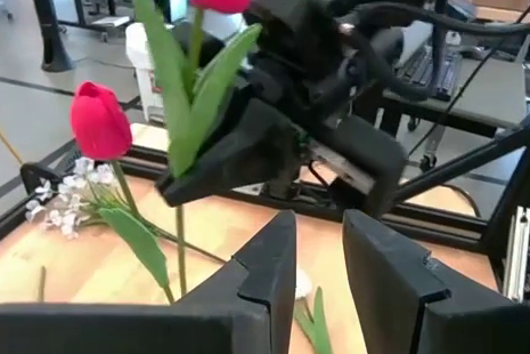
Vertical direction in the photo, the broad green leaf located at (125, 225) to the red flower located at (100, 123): up.
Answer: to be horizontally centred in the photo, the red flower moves right.
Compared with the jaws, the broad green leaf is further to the left in the image.
